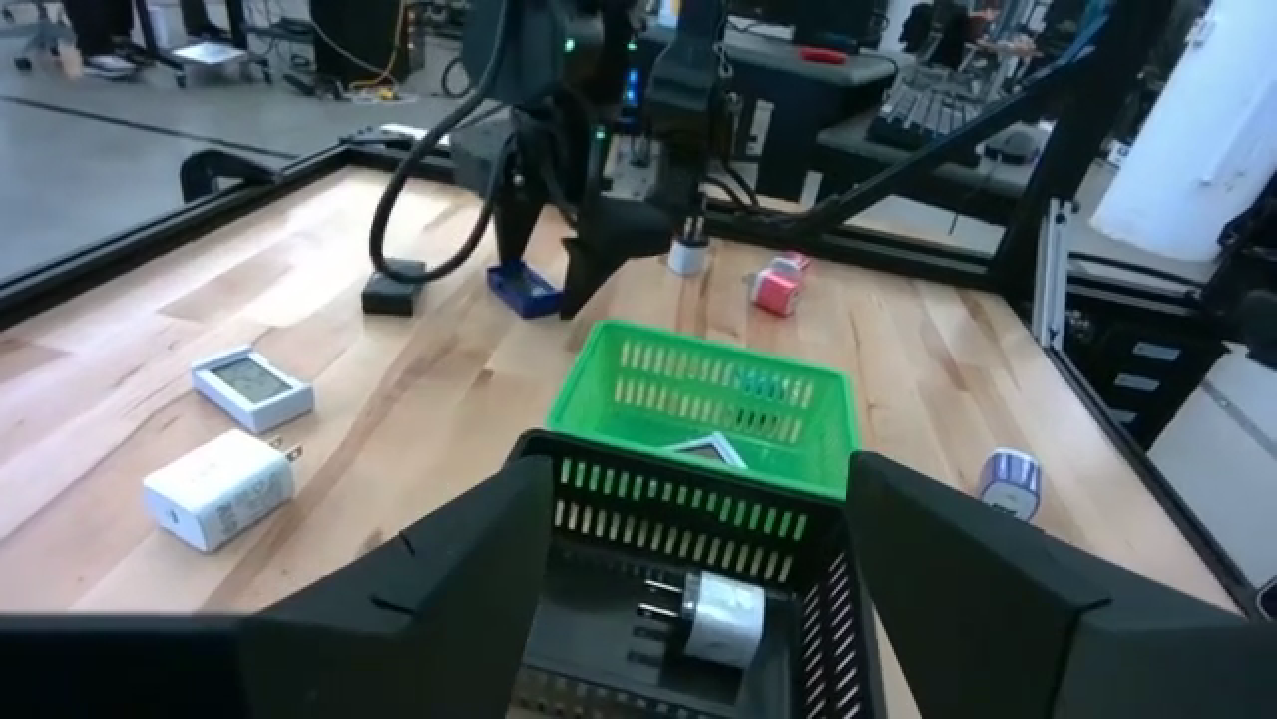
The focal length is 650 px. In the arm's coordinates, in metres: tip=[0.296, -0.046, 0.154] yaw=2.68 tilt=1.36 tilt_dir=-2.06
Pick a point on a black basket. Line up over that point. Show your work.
Black basket: pixel (659, 518)
Where the gripper would land: below the image
Gap right in the image ≈ 0.019 m
Gap up in the image ≈ 0.131 m
Image right, in the arm's axes = (cos(yaw), sin(yaw)) = (cos(2.68), sin(2.68)) = (-0.895, 0.445)
Image up, in the arm's axes = (-sin(yaw), cos(yaw)) = (-0.445, -0.895)
Move = gap right * image right + gap up * image up = 0.019 * (-0.895, 0.445) + 0.131 * (-0.445, -0.895) = (-0.075, -0.109) m
New position = tip + move = (0.296, -0.046) + (-0.075, -0.109) = (0.221, -0.155) m
Distance to move = sqrt((-0.075)^2 + (-0.109)^2) = 0.132 m
Lined up to begin with (within 0.02 m)? 0.132 >= 0.02, so no
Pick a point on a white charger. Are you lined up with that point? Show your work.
White charger: pixel (210, 496)
Where the gripper would land: below the image
Gap right in the image ≈ -0.173 m
Gap up in the image ≈ 0.114 m
Image right, in the arm's axes = (cos(yaw), sin(yaw)) = (cos(2.68), sin(2.68)) = (-0.895, 0.445)
Image up, in the arm's axes = (-sin(yaw), cos(yaw)) = (-0.445, -0.895)
Move = gap right * image right + gap up * image up = -0.173 * (-0.895, 0.445) + 0.114 * (-0.445, -0.895) = (0.104, -0.179) m
New position = tip + move = (0.296, -0.046) + (0.104, -0.179) = (0.400, -0.225) m
Distance to move = sqrt(0.104^2 + (-0.179)^2) = 0.207 m
Lined up (within 0.02 m)? 0.207 >= 0.02, so no
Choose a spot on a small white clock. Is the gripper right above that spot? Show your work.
Small white clock: pixel (264, 398)
Where the gripper would land: below the image
Gap right in the image ≈ -0.193 m
Gap up in the image ≈ 0.198 m
Image right, in the arm's axes = (cos(yaw), sin(yaw)) = (cos(2.68), sin(2.68)) = (-0.895, 0.445)
Image up, in the arm's axes = (-sin(yaw), cos(yaw)) = (-0.445, -0.895)
Move = gap right * image right + gap up * image up = -0.193 * (-0.895, 0.445) + 0.198 * (-0.445, -0.895) = (0.085, -0.263) m
New position = tip + move = (0.296, -0.046) + (0.085, -0.263) = (0.381, -0.309) m
Distance to move = sqrt(0.085^2 + (-0.263)^2) = 0.276 m
Lined up (within 0.02 m)? 0.276 >= 0.02, so no
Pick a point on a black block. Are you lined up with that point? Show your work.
Black block: pixel (388, 296)
Where the gripper would land: below the image
Gap right in the image ≈ -0.170 m
Gap up in the image ≈ 0.326 m
Image right, in the arm's axes = (cos(yaw), sin(yaw)) = (cos(2.68), sin(2.68)) = (-0.895, 0.445)
Image up, in the arm's axes = (-sin(yaw), cos(yaw)) = (-0.445, -0.895)
Move = gap right * image right + gap up * image up = -0.170 * (-0.895, 0.445) + 0.326 * (-0.445, -0.895) = (0.007, -0.367) m
New position = tip + move = (0.296, -0.046) + (0.007, -0.367) = (0.303, -0.413) m
Distance to move = sqrt(0.007^2 + (-0.367)^2) = 0.367 m
Lined up (within 0.02 m)? 0.367 >= 0.02, so no
